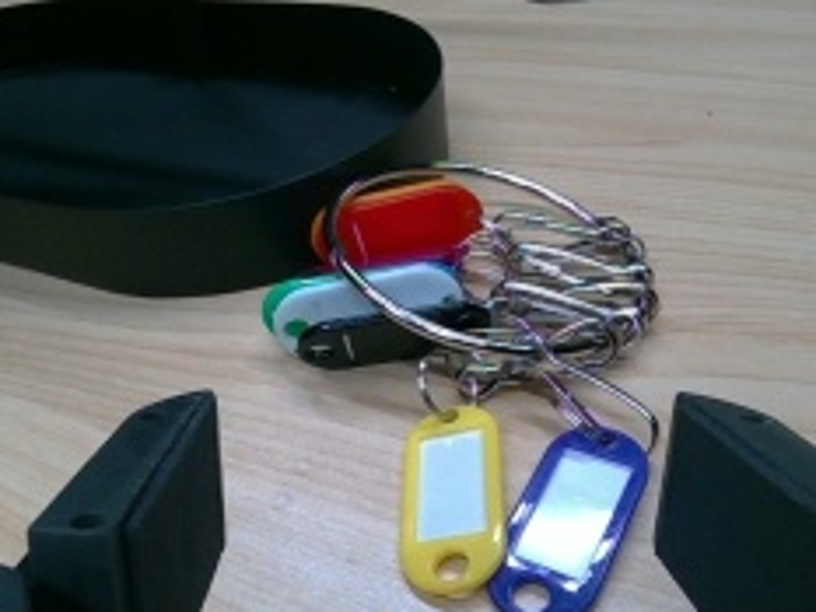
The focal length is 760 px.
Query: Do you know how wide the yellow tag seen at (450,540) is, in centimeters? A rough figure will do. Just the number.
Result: 2
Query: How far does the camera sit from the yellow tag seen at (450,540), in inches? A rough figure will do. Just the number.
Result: 6
